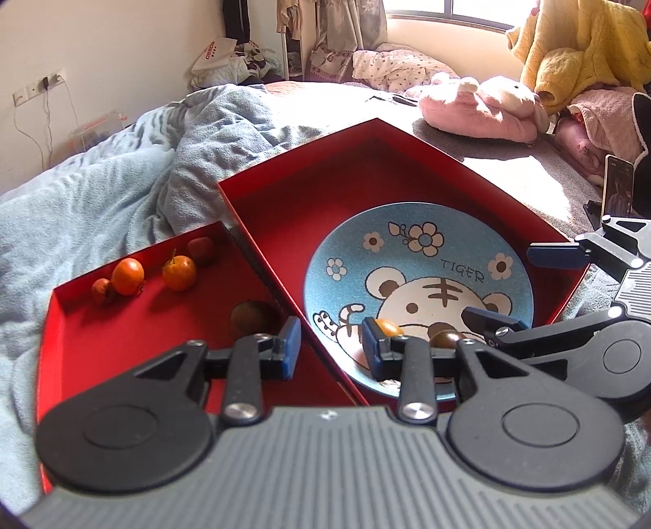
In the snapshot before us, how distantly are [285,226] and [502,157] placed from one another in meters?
0.600

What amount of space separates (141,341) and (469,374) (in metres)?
0.282

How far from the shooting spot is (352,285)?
28.5 cm

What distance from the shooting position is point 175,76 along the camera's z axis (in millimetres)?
1653

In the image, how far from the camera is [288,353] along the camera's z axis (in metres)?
0.110

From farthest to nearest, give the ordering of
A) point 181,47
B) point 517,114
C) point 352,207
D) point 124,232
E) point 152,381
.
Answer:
1. point 181,47
2. point 517,114
3. point 124,232
4. point 352,207
5. point 152,381

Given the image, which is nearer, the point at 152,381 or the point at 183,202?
the point at 152,381

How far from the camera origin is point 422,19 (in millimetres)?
1507

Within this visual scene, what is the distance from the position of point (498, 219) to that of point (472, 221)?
0.033 m

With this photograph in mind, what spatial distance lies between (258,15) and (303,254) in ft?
7.519

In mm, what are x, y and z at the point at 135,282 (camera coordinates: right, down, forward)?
(-210, 33, 277)

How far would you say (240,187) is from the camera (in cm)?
34.2

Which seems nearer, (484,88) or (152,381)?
(152,381)

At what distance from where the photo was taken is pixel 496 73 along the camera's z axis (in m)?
1.457

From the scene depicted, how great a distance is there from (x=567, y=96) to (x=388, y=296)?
965 millimetres

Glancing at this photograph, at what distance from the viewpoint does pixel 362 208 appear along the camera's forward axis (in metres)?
0.345

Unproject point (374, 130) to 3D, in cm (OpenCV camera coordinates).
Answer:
(6.2, -16.6, 39.2)

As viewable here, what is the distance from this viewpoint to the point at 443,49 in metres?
1.570

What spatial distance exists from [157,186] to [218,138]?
5.15 inches

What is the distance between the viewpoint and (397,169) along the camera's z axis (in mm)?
375

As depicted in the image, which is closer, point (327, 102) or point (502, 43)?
point (327, 102)

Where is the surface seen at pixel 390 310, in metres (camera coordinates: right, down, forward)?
(0.054, 0.053, 0.264)

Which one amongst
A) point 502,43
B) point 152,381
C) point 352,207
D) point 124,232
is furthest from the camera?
point 502,43
